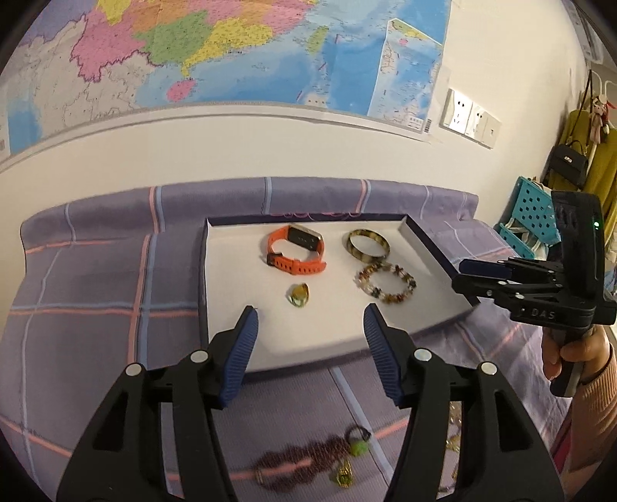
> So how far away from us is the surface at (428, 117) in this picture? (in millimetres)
360
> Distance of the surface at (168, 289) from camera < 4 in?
no
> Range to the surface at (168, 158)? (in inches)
10.6
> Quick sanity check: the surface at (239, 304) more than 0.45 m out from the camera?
no
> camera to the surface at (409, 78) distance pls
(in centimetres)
29.6
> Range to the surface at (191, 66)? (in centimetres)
20.1
